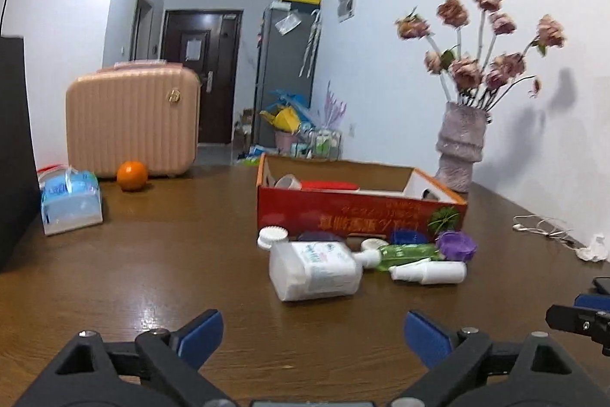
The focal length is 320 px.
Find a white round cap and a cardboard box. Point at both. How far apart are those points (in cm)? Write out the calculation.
White round cap: pixel (269, 232), depth ≈ 43.4 cm
Cardboard box: pixel (394, 203), depth ≈ 46.5 cm
Offset across the image ≈ 18.3 cm
Depth offset = 46.5 - 43.4 = 3.1 cm
Distance = √(offset across the image² + depth offset²) = √(18.3² + 3.1²) = 18.6 cm
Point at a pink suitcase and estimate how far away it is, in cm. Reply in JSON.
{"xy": [135, 111], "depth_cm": 56.2}
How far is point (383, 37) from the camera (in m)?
1.639
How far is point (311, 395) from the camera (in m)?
0.227
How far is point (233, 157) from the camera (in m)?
4.073
